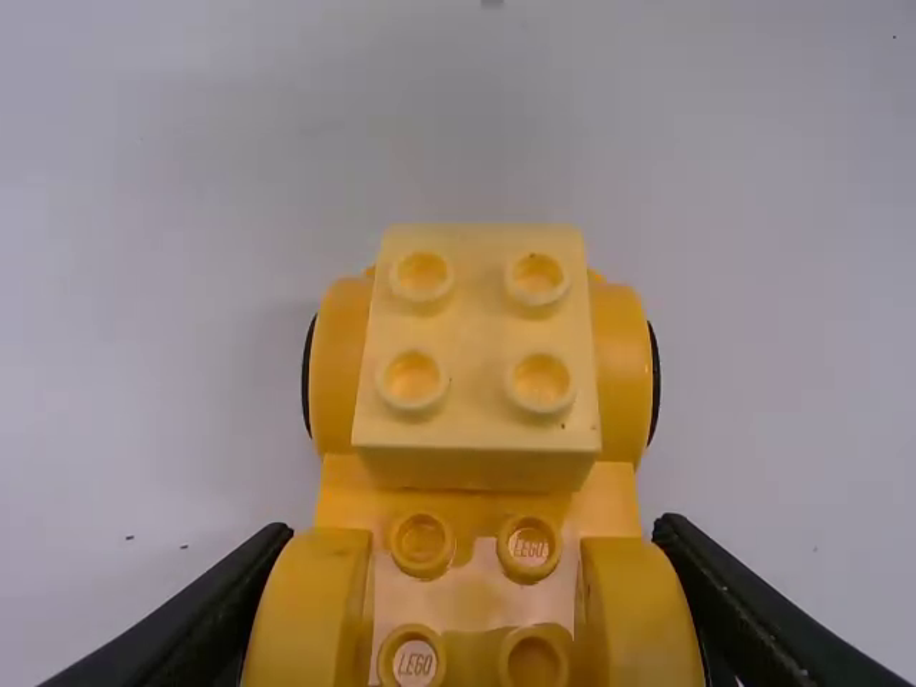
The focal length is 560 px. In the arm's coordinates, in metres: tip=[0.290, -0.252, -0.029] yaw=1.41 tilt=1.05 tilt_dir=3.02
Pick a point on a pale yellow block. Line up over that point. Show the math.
Pale yellow block: pixel (473, 328)
Spot straight below the gripper: (473, 551)
Error right in the image ≈ 0.002 m
Error up in the image ≈ 0.024 m
Image right, in the arm's axes = (cos(yaw), sin(yaw)) = (cos(1.41), sin(1.41)) = (0.160, 0.987)
Image up, in the arm's axes = (-sin(yaw), cos(yaw)) = (-0.987, 0.160)
Move = error right × image right + error up × image up = 0.002 × (0.160, 0.987) + 0.024 × (-0.987, 0.160) = (-0.023, 0.006) m
New position = tip + move = (0.290, -0.252) + (-0.023, 0.006) = (0.267, -0.246) m
Length of the move = √((-0.023)² + 0.006²) = 0.024 m
Already lined up (within 0.02 m)? 0.024 ≥ 0.02, so no
